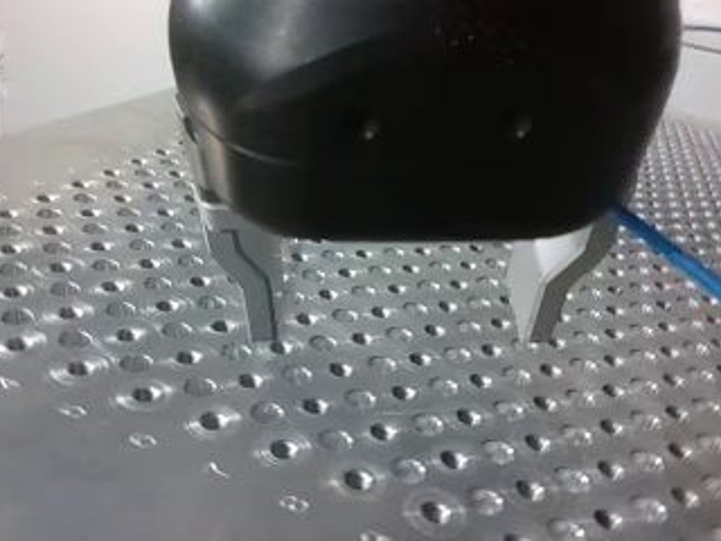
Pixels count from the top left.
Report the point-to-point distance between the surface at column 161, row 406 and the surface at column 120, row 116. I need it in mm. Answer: 246
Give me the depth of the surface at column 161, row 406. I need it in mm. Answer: 175
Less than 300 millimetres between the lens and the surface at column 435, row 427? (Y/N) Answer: Y.
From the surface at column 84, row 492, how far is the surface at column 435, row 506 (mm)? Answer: 80
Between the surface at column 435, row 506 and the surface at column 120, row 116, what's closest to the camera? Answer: surface at column 435, row 506
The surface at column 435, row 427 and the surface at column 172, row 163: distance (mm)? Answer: 204
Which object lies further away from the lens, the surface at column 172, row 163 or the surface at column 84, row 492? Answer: surface at column 172, row 163
